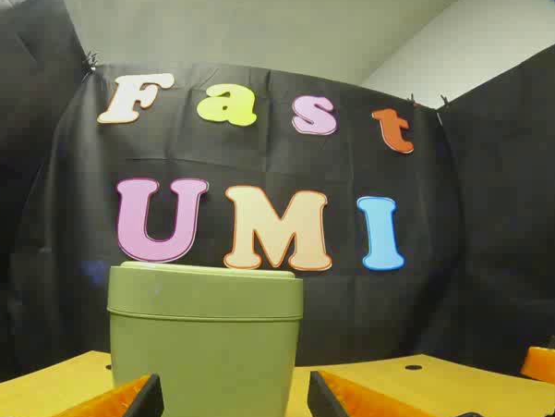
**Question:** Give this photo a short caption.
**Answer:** Lidded container before letters on black cloth

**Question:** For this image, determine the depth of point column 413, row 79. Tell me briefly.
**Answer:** From the viewpoint of this photo, point column 413, row 79 is 160.5cm away.

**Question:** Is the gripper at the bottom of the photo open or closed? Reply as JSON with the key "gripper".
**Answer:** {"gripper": "open"}

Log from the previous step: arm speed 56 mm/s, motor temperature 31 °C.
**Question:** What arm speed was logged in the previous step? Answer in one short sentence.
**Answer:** The logged arm speed was 56 mm/s.

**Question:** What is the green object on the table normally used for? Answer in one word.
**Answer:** Storage

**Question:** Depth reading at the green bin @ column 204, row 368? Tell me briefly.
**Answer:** The distance from the camera to the green bin @ column 204, row 368 is 20.2cm.

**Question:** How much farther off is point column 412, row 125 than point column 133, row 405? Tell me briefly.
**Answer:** The front-to-back separation from point column 133, row 405 back to point column 412, row 125 is 110.0cm.

